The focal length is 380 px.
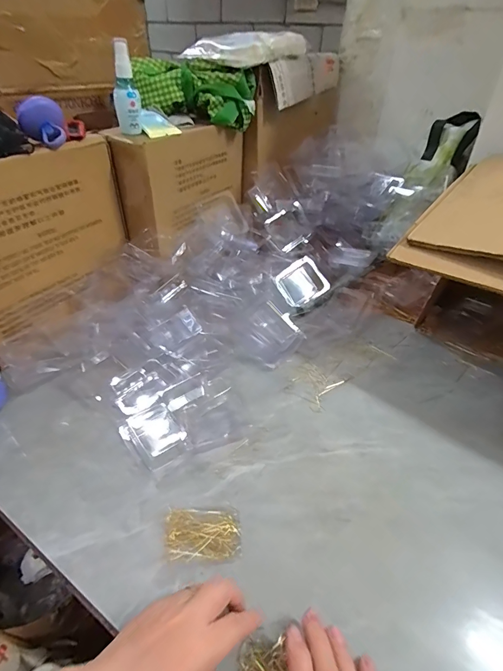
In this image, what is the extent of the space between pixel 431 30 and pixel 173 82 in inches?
22.67

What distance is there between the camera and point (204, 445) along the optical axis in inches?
18.58

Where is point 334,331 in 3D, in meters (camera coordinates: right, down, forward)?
(0.146, -0.007, 0.658)

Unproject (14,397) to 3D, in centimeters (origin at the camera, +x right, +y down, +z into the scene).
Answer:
(-32.8, 8.6, 52.1)

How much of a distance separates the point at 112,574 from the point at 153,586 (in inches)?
1.62

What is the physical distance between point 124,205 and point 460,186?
554mm

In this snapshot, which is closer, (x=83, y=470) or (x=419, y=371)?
(x=83, y=470)

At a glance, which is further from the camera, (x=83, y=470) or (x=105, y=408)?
(x=105, y=408)

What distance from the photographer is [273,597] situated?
0.343m

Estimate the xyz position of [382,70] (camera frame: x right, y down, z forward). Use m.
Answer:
(0.309, -0.626, 0.888)

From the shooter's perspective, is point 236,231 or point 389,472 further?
point 236,231

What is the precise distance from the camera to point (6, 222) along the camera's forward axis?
496 mm

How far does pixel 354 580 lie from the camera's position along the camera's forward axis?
14.00 inches

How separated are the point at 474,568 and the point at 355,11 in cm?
109.7

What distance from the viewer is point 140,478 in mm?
434

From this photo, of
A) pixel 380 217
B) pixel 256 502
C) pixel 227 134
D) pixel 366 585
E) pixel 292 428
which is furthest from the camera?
pixel 380 217

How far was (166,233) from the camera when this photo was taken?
668mm

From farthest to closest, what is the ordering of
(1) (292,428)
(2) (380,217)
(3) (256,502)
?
(2) (380,217)
(1) (292,428)
(3) (256,502)

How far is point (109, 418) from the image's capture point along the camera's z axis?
0.492 metres

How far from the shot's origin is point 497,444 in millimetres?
483

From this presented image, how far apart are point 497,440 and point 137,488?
45.4 cm

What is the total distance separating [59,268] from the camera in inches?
23.35

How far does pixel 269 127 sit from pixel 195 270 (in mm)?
359
